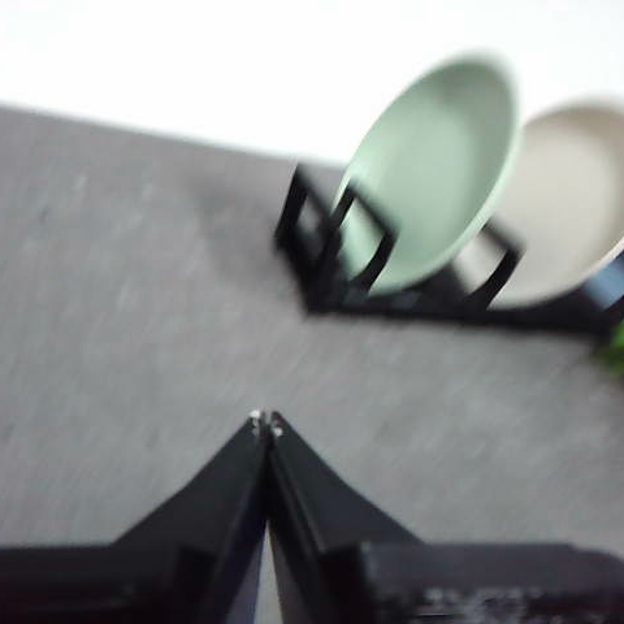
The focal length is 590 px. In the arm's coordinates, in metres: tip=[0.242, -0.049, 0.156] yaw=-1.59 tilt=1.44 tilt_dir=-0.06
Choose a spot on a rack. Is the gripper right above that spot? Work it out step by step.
Rack: at (310, 247)
Spot straight below the gripper: below the picture
Gap right in the picture ~ 0.061 m
Gap up in the picture ~ 0.351 m
Picture right, in the arm's axes = (cos(yaw), sin(yaw)) = (cos(-1.59), sin(-1.59)) = (-0.019, -1.000)
Picture up, in the arm's axes = (-sin(yaw), cos(yaw)) = (1.000, -0.019)
Move = gap right * picture right + gap up * picture up = 0.061 * (-0.019, -1.000) + 0.351 * (1.000, -0.019) = (0.350, -0.068) m
Goal = tip + move = (0.242, -0.049) + (0.350, -0.068) = (0.592, -0.117) m
Distance to move = sqrt(0.350**2 + (-0.068)**2) = 0.357 m
Lined up (within 0.02 m)? 0.357 >= 0.02, so no
